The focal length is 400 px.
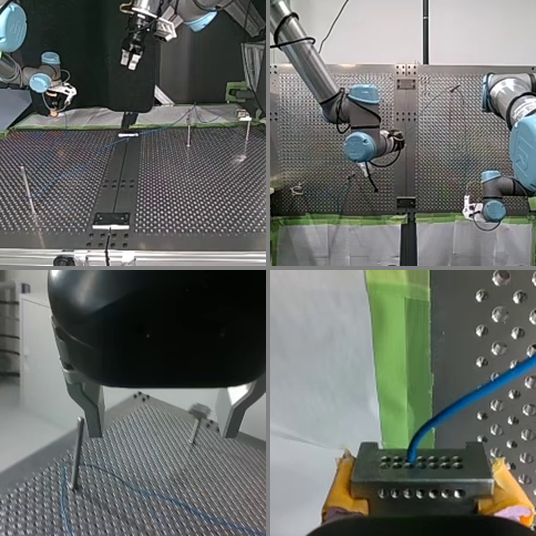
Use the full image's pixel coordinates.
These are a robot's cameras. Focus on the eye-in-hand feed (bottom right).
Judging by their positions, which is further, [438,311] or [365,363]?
[365,363]

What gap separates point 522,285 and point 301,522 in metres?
0.368

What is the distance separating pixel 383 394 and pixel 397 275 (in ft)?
0.290

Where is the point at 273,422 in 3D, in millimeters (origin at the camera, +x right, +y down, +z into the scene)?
(-123, 18, 384)

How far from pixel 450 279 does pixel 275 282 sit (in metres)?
0.128

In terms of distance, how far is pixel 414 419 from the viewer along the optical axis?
0.958 feet

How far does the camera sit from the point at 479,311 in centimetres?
22.5

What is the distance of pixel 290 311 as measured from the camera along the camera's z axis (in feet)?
0.954

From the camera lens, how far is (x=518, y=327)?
221mm

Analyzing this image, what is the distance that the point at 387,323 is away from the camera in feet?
0.837

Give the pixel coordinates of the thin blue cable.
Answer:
[534, 362]

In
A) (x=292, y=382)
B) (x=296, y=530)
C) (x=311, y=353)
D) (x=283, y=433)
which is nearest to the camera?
(x=311, y=353)

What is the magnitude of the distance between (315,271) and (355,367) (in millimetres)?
69

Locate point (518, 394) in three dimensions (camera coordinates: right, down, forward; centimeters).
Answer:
(7.2, -0.5, 24.8)

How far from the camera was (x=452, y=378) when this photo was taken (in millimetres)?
258

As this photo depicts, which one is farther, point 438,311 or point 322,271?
point 322,271

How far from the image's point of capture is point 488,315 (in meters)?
0.224

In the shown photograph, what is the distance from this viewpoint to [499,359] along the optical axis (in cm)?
23.7
